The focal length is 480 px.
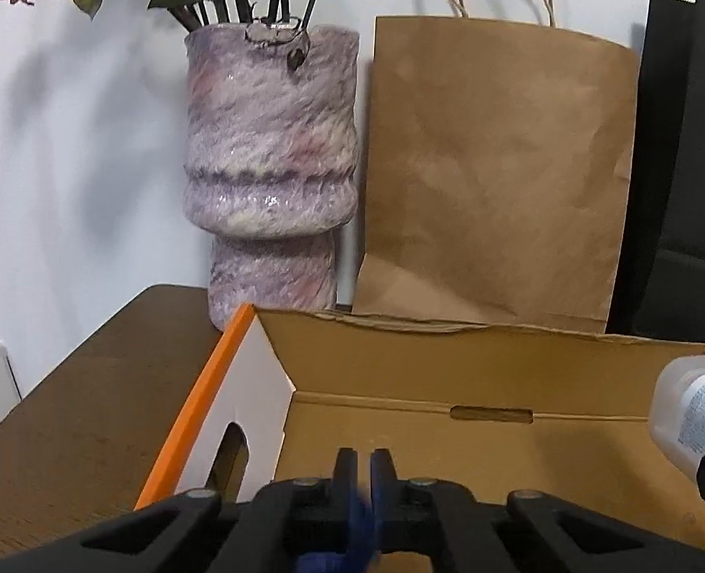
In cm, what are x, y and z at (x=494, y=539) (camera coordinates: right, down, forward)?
(2.4, 4.2, 7.0)

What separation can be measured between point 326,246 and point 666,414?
28.0 cm

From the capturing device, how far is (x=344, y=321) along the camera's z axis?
11.43 inches

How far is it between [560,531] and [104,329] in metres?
0.412

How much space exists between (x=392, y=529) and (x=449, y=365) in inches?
8.56

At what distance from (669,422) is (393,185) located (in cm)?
27.2

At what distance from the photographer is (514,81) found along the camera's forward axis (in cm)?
31.6

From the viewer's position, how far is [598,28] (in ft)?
1.086

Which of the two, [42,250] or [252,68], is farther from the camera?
[42,250]

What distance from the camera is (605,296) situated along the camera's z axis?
342mm

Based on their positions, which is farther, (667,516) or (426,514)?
(667,516)

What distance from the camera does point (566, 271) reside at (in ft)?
1.118

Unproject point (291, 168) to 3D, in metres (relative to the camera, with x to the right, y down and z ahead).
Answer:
(-0.040, -0.078, 0.310)

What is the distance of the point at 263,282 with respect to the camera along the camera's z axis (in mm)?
356

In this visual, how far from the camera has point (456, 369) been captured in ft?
0.986

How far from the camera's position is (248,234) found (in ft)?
1.057

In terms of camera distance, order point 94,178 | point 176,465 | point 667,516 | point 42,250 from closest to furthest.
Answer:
point 176,465, point 667,516, point 94,178, point 42,250
